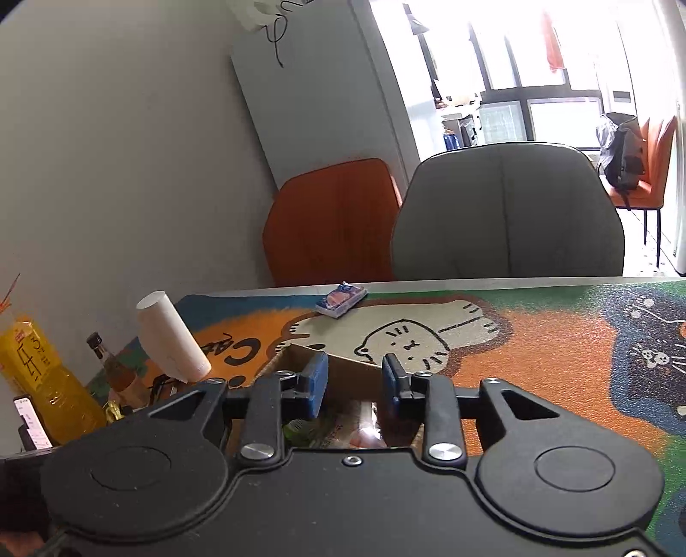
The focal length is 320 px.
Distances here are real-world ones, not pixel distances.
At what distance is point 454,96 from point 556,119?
102.0cm

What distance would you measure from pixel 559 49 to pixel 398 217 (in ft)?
7.501

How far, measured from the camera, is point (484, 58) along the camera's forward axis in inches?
87.35

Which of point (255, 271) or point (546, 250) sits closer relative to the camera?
point (546, 250)

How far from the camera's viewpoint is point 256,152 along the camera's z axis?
41.10 inches

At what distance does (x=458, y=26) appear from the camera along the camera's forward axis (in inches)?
84.40

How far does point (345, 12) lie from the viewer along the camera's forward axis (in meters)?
0.661

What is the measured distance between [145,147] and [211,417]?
924 millimetres

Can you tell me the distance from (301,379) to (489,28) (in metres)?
3.319

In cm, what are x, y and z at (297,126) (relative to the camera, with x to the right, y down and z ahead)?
(-17.7, -50.5, 93.3)

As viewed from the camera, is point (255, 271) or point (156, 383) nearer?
point (156, 383)

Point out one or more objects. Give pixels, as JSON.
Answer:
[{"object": "yellow bottle", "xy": [42, 381]}]

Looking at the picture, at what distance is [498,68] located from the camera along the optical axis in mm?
2234

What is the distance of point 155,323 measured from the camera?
39.3cm

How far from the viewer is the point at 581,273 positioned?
0.491 m

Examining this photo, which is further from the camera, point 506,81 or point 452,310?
point 506,81

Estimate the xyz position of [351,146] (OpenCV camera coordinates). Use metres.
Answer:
(-0.003, -0.413, 0.907)

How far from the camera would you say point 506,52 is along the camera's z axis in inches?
82.79
